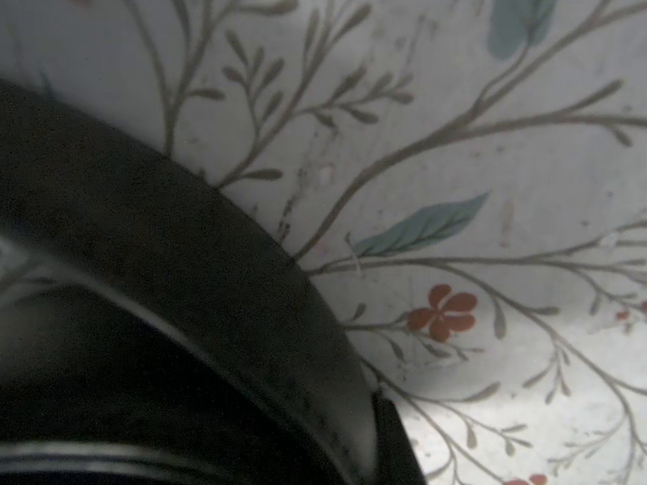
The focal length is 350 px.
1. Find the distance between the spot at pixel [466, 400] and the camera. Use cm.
9.4 centimeters.
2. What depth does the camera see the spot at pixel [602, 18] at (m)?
0.054 meters.
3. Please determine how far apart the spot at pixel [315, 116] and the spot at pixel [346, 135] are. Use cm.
0.7 centimeters.
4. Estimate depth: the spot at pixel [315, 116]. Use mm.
65 millimeters.
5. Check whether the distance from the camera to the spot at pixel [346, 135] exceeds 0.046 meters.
Yes.
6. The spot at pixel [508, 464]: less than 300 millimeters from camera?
Yes.
